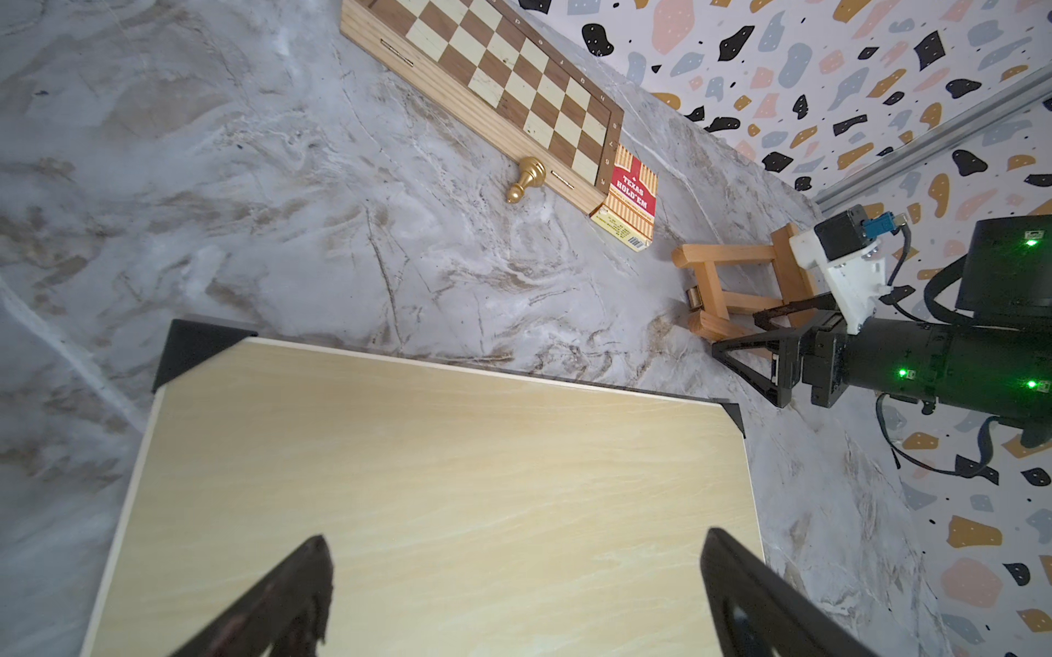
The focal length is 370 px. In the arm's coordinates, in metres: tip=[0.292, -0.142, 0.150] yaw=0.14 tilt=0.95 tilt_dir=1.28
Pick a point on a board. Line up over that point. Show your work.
Board: at (466, 49)
Going straight down, the gripper lands at: (396, 520)
Error right in the picture: about 0.006 m
Error up in the picture: about 0.318 m
Picture right, in the arm's axes = (cos(yaw), sin(yaw)) = (cos(0.14), sin(0.14)) = (0.990, 0.140)
Picture up, in the arm's axes = (-sin(yaw), cos(yaw)) = (-0.140, 0.990)
Move = error right * picture right + error up * picture up = 0.006 * (0.990, 0.140) + 0.318 * (-0.140, 0.990) = (-0.039, 0.316) m
Goal = tip + move = (0.292, -0.142) + (-0.039, 0.316) = (0.253, 0.174) m
Distance to move = sqrt((-0.039)^2 + 0.316^2) = 0.318 m
Lined up before moving (within 0.02 m)? 0.318 >= 0.02, so no
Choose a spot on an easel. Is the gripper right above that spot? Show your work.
Easel: at (710, 322)
Going straight down, the gripper lands at: (396, 520)
Error right in the picture: about 0.276 m
Error up in the picture: about 0.161 m
Picture right, in the arm's axes = (cos(yaw), sin(yaw)) = (cos(0.14), sin(0.14)) = (0.990, 0.140)
Picture up, in the arm's axes = (-sin(yaw), cos(yaw)) = (-0.140, 0.990)
Move = error right * picture right + error up * picture up = 0.276 * (0.990, 0.140) + 0.161 * (-0.140, 0.990) = (0.251, 0.198) m
Goal = tip + move = (0.292, -0.142) + (0.251, 0.198) = (0.543, 0.056) m
Distance to move = sqrt(0.251^2 + 0.198^2) = 0.320 m
Lined up (within 0.02 m)? 0.320 >= 0.02, so no
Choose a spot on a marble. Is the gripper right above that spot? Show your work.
Marble: at (235, 176)
Going straight down, the gripper lands at: (396, 520)
Error right in the picture: about -0.111 m
Error up in the picture: about 0.172 m
Picture right, in the arm's axes = (cos(yaw), sin(yaw)) = (cos(0.14), sin(0.14)) = (0.990, 0.140)
Picture up, in the arm's axes = (-sin(yaw), cos(yaw)) = (-0.140, 0.990)
Move = error right * picture right + error up * picture up = -0.111 * (0.990, 0.140) + 0.172 * (-0.140, 0.990) = (-0.134, 0.155) m
Goal = tip + move = (0.292, -0.142) + (-0.134, 0.155) = (0.158, 0.013) m
Distance to move = sqrt((-0.134)^2 + 0.155^2) = 0.205 m
Lined up (within 0.02 m)? 0.205 >= 0.02, so no
